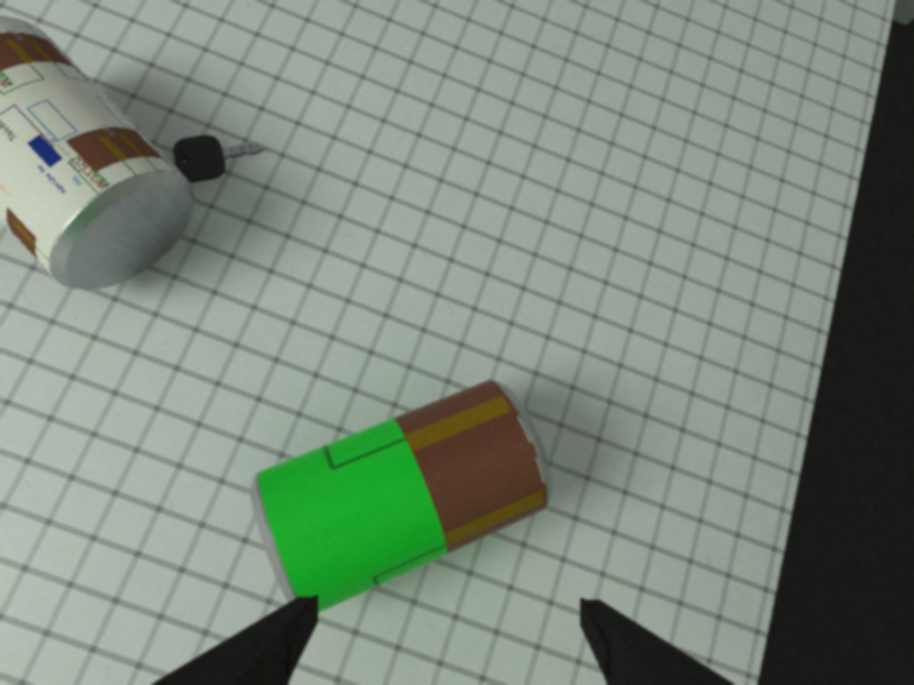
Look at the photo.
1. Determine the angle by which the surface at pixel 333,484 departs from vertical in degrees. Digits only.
65
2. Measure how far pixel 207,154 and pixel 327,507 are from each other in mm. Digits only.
210
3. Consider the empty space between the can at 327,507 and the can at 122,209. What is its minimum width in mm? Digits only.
120
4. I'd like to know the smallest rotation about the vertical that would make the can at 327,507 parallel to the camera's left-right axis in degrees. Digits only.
23
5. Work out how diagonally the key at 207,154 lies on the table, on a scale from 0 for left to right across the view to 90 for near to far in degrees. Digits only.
15
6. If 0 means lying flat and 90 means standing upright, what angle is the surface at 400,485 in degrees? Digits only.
5
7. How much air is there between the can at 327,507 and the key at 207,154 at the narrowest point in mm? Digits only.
163
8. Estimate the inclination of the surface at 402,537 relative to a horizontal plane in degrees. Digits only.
30
